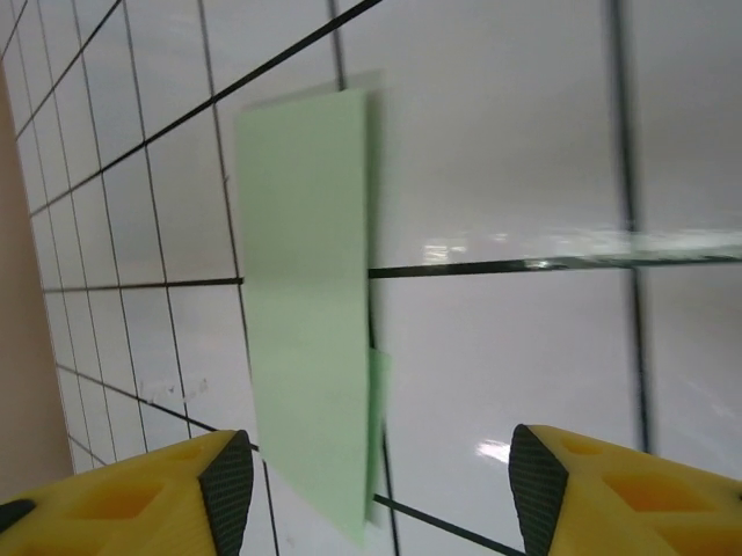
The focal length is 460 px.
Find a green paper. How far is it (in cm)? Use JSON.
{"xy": [303, 147], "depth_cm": 20.4}
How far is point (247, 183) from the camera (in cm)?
23.8
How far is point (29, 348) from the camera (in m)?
0.622
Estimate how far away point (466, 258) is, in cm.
15.5
